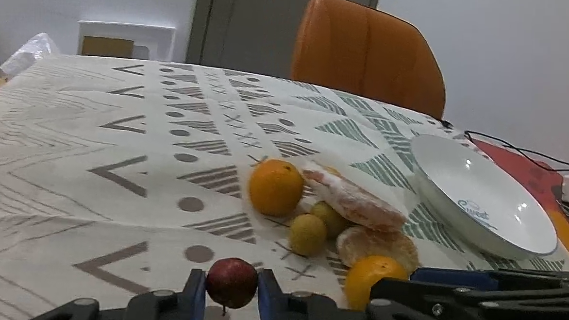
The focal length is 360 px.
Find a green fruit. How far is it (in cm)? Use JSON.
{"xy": [308, 230], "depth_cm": 23.2}
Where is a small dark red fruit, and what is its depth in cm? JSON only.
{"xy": [232, 278], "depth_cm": 13.9}
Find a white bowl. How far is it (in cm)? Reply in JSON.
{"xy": [497, 215], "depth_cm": 34.4}
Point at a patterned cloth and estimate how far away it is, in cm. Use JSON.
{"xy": [97, 177], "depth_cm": 24.7}
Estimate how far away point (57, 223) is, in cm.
20.7
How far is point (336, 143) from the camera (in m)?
0.385
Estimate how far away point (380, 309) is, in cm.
9.1
